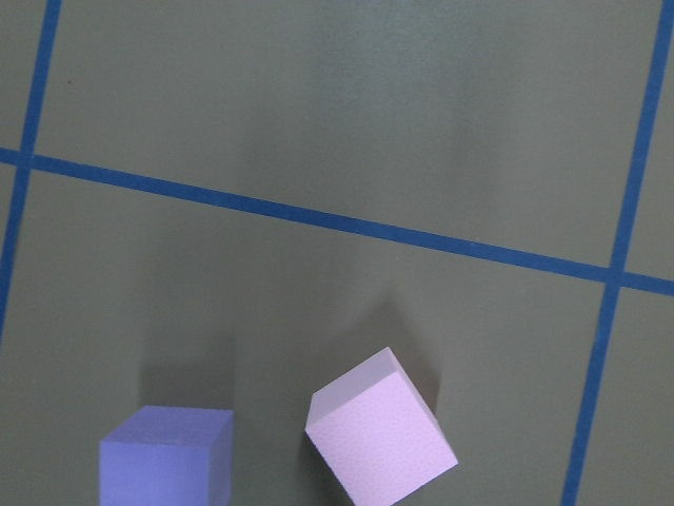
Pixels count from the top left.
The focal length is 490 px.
Q1. If I'm looking through this camera, how far away is the spot at pixel column 253, row 250?
Options: 114.8 centimeters | 32.5 centimeters | 61.1 centimeters | 17.3 centimeters
A1. 32.5 centimeters

Q2. What's the depth of the spot at pixel column 650, row 447 in this frame?
Options: 32.2 centimeters | 52.4 centimeters
A2. 32.2 centimeters

Q3. Taking 60 centimeters as the threshold, is the spot at pixel column 587, row 308 beyond it from the camera?
Options: No | Yes
A3. No

Q4. What's the distance to the spot at pixel column 112, row 173 from the camera position?
Options: 32.6 centimeters | 58.6 centimeters
A4. 32.6 centimeters

Q5. Check whether the distance from the camera to the spot at pixel column 473, row 287 is below 60 centimeters.
Options: Yes | No
A5. Yes

Q6. does the camera sit more than 49 centimeters from the spot at pixel column 444, row 219
Options: No | Yes
A6. No

